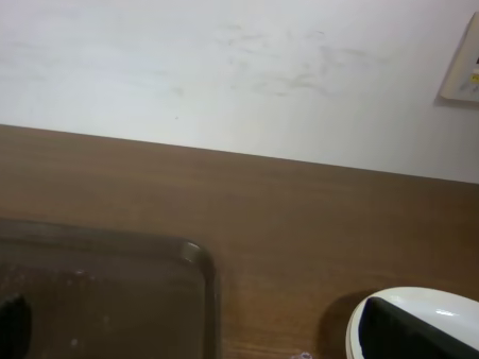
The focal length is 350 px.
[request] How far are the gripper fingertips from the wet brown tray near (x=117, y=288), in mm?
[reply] Estimated at 242 mm.
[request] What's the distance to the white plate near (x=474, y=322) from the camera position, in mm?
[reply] Roughly 305 mm from the viewpoint.
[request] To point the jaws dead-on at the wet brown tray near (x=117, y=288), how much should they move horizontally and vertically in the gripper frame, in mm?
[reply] It's 72 mm to the left and 147 mm down in the gripper's frame.
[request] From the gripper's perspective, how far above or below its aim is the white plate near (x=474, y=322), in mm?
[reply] 165 mm down in the wrist view.
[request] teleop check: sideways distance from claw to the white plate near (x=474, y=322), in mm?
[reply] Should be 250 mm to the right.
